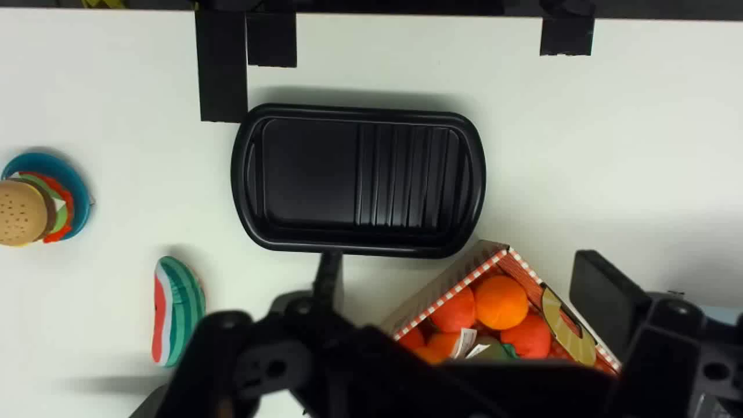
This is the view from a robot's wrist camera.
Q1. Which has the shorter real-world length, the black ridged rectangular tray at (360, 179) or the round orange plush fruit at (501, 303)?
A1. round orange plush fruit

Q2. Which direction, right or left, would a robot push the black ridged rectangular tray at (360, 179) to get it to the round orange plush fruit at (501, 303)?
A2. right

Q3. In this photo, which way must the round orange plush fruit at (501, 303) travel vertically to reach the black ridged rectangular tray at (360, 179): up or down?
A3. up

